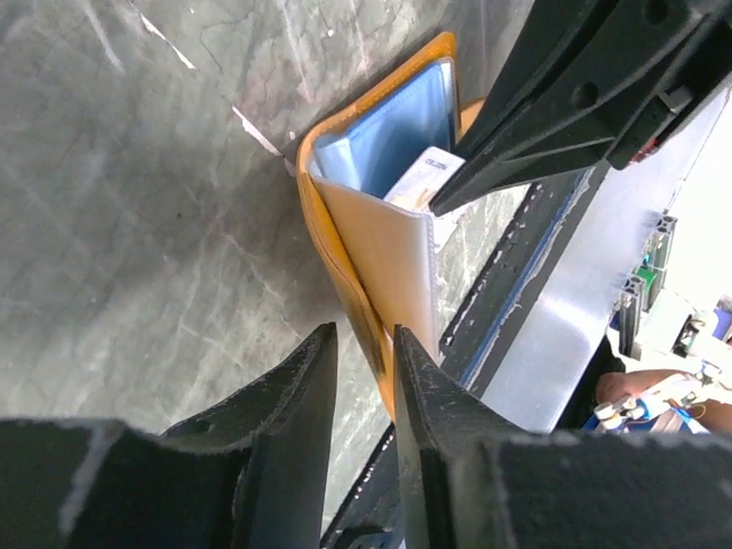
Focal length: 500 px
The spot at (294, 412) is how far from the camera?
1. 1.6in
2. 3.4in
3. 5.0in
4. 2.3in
2
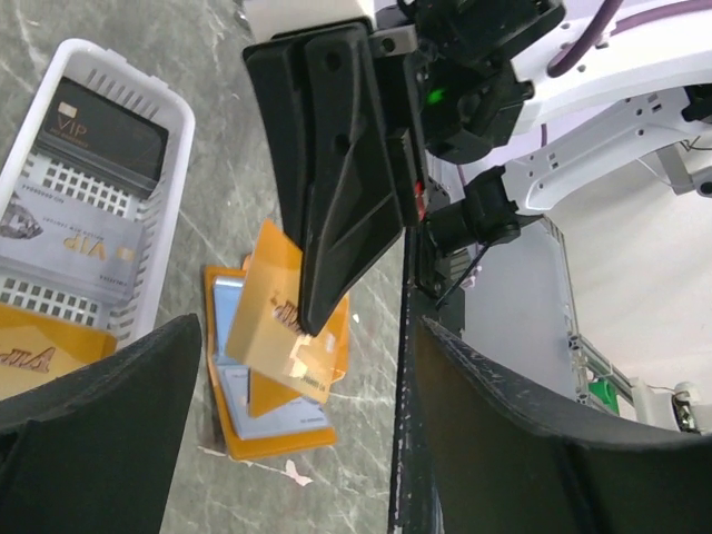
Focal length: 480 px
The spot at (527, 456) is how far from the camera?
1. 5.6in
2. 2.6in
2
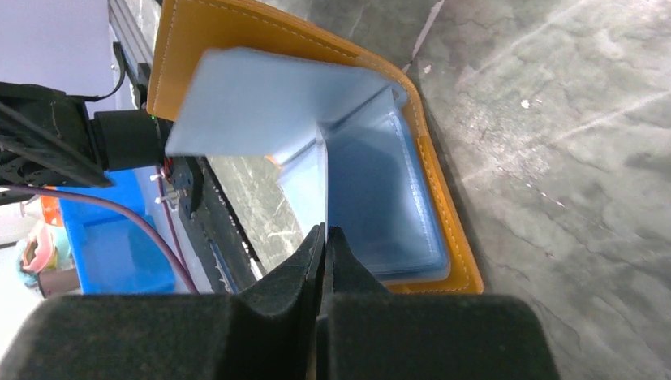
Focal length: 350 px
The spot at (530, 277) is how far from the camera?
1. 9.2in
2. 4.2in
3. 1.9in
2
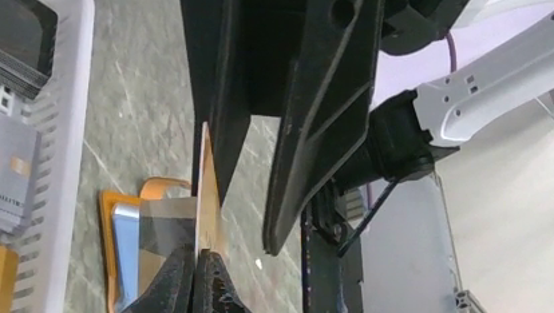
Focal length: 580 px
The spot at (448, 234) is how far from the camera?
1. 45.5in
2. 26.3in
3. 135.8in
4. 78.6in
1
